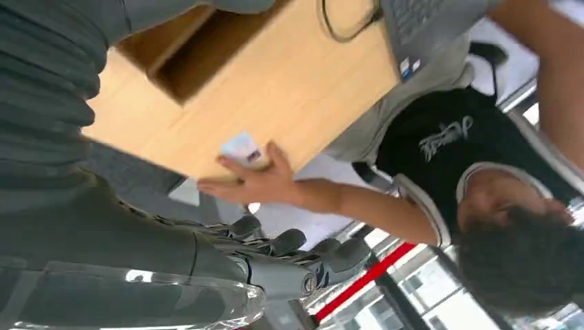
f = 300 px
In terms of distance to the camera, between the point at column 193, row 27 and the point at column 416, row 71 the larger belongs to the point at column 416, row 71.
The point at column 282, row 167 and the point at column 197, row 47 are 0.33 m apart.
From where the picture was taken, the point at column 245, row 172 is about 0.55 m away.
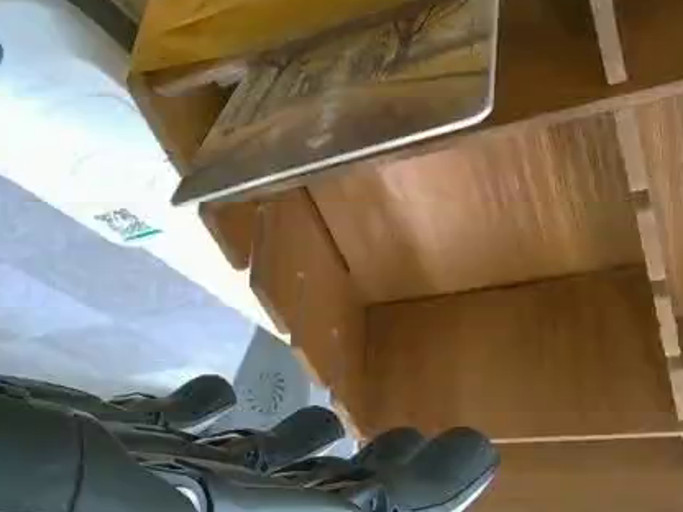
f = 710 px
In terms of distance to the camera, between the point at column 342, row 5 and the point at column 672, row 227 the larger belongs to the point at column 672, row 227.
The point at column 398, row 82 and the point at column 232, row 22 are 0.06 m apart.
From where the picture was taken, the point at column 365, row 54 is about 0.13 m away.
